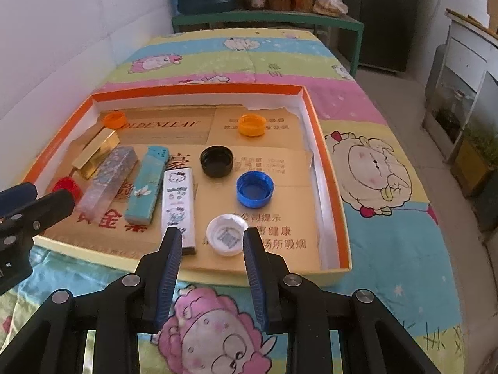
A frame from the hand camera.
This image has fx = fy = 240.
**Need depth of the cartoon-print cloth from the camera. Use centimeters. Answer in a sentence.**
The cartoon-print cloth has a depth from the camera of 11.8 centimetres.

**Find the true width of the blue cap. Use centimeters. Answer in a sentence.**
The physical width of the blue cap comes out to 3.1 centimetres.

**What's the distance from my viewpoint to the blue cap? Use centimeters. Answer in a sentence.**
From the lens, the blue cap is about 20.5 centimetres away.

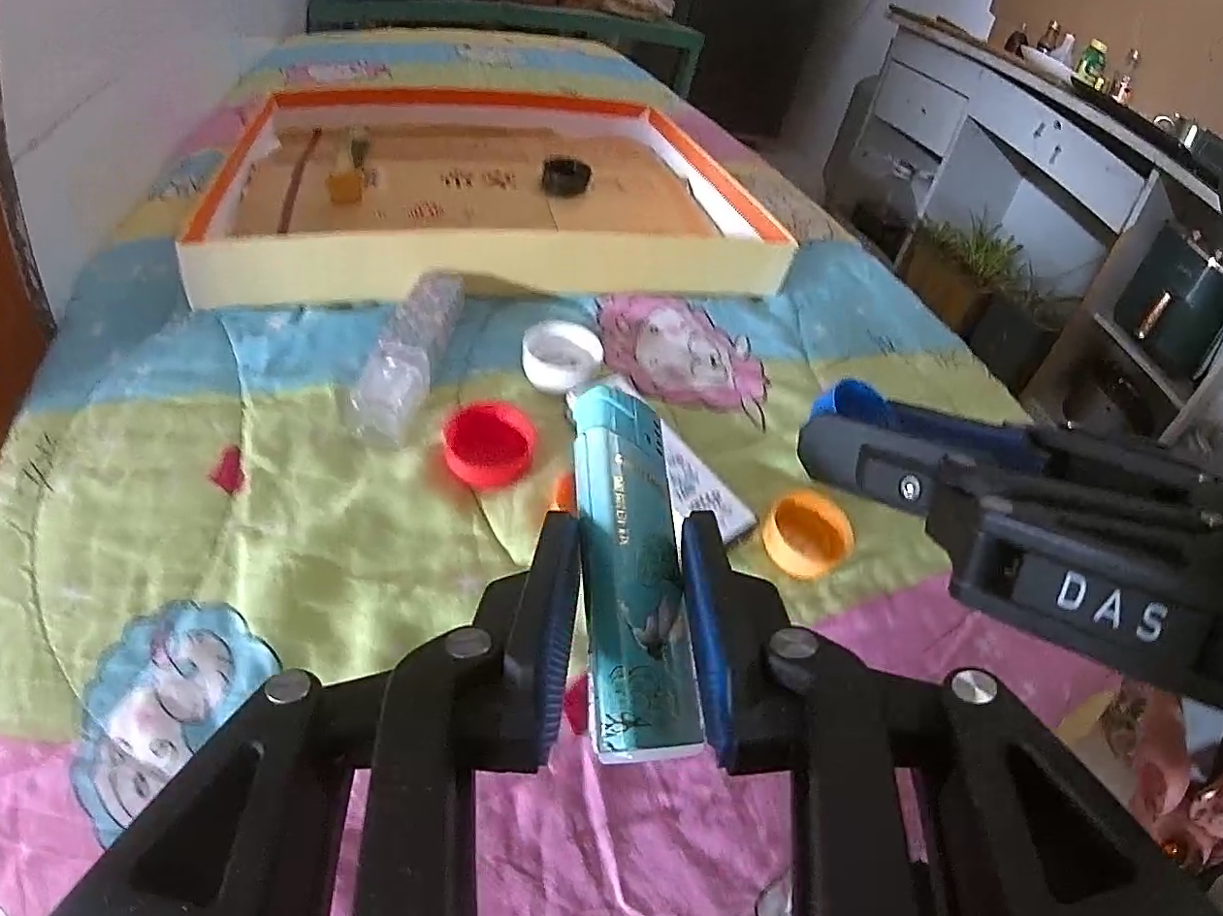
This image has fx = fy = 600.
**Need depth of the red cap at (486, 439) from the camera. Use centimeters. Answer in a sentence.**
The red cap at (486, 439) has a depth from the camera of 19.7 centimetres.

**Find the true width of the red cap at (486, 439). Use centimeters. Answer in a sentence.**
The physical width of the red cap at (486, 439) comes out to 3.1 centimetres.

